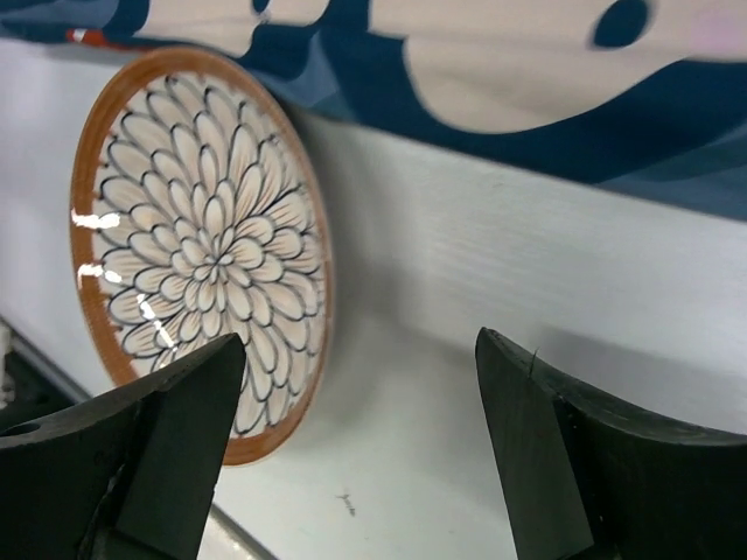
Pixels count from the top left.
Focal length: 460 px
L/R of the plate near <199, 251> w.r.t. gripper ... Left
fingers to the plate near <199, 251> forward along the gripper's pointing direction ... 0.102 meters
